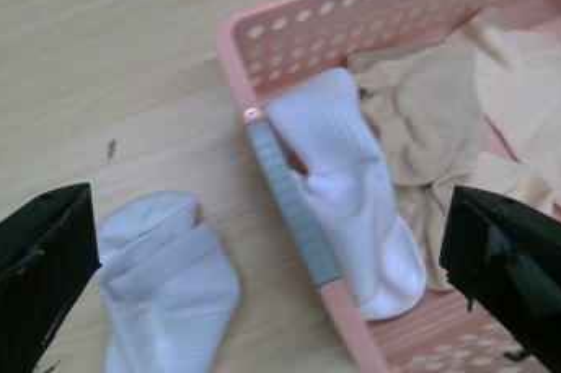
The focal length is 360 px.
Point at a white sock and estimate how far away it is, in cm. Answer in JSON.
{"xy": [344, 188], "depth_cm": 17.5}
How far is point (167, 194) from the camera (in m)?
0.238
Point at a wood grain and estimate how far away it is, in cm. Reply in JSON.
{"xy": [82, 67], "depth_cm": 28.2}
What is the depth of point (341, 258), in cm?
15.2
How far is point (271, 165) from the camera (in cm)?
16.2
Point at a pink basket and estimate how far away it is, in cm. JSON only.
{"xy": [287, 38], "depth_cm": 21.9}
